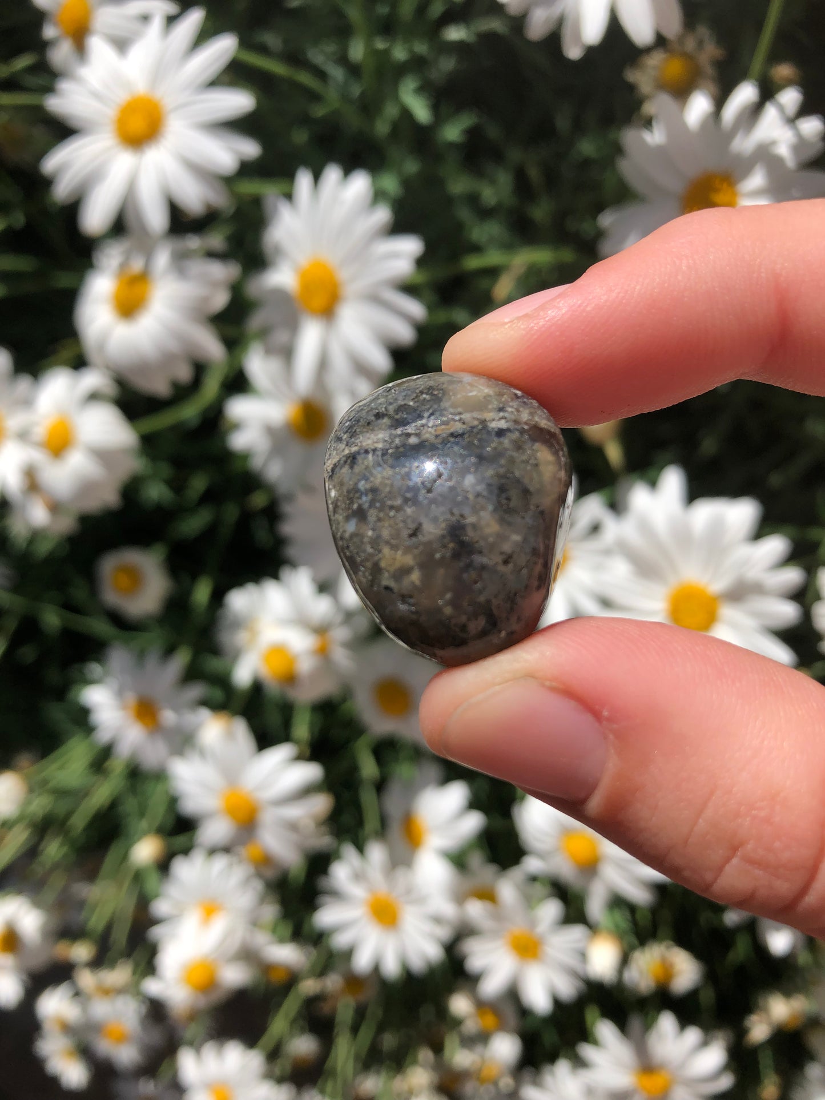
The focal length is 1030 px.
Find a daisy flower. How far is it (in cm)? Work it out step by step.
Location: (335, 283)
Opposite edges: (325, 168), (349, 402)
Size in pixels = sqrt((349 - 325)**2 + (402 - 168)**2) = 235 px
Actual size ~ 3.9 cm
Depth = focal length * actual size / size in pixels = 1030 * 3.9 / 235 = 17.1 cm
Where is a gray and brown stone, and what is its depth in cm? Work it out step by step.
Location: (450, 511)
Opposite edges: (430, 374), (472, 660)
Size in pixels = sqrt((472 - 430)**2 + (660 - 374)**2) = 289 px
Actual size ~ 2.8 cm
Depth = focal length * actual size / size in pixels = 1030 * 2.8 / 289 = 10.0 cm
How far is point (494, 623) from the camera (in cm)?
10.1
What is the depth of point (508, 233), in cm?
19.2
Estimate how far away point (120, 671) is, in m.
0.210
